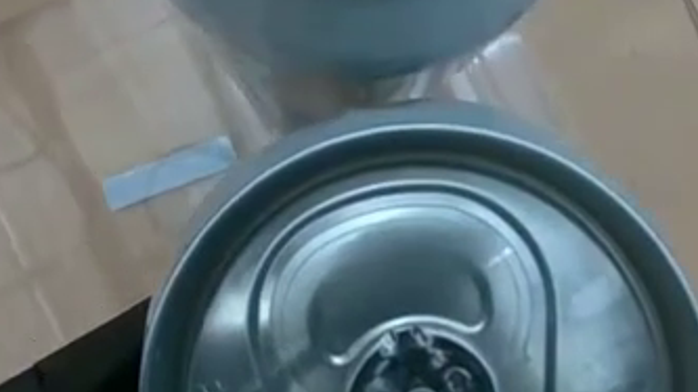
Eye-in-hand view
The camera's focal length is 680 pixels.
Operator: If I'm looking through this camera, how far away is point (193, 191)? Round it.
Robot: Depth: 0.20 metres.
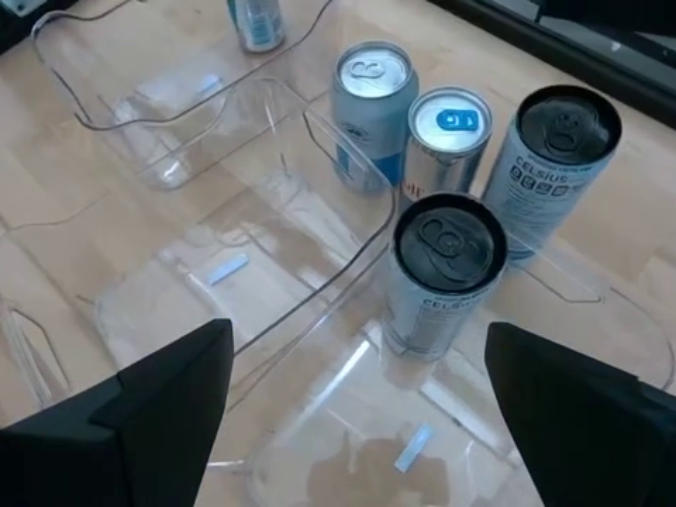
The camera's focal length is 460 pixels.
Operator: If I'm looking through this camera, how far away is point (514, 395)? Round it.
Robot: Depth: 0.09 metres.
